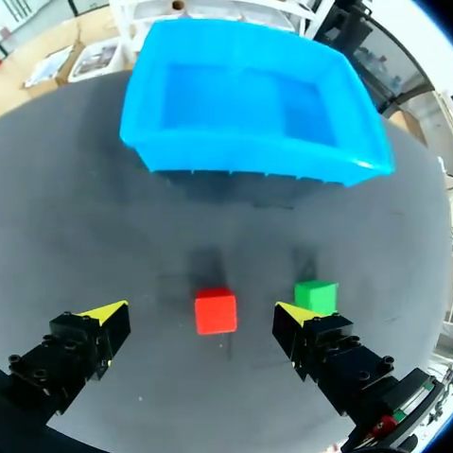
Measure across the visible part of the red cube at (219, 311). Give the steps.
True span ≈ 3.1 cm
Edge pixels: (195, 313), (237, 310)
Apparent span = √((237 − 195)² + (313 − 310)²) = 42 px
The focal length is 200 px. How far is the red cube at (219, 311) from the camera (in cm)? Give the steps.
Distance = focal length × true span / apparent span = 200 × 3.1 / 42 = 14.8 cm
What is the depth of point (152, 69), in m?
0.124
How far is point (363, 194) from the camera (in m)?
0.184
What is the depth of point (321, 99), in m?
0.187
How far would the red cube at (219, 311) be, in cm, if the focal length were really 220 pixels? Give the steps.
Distance = focal length × true span / apparent span = 220 × 3.1 / 42 = 16.2 cm
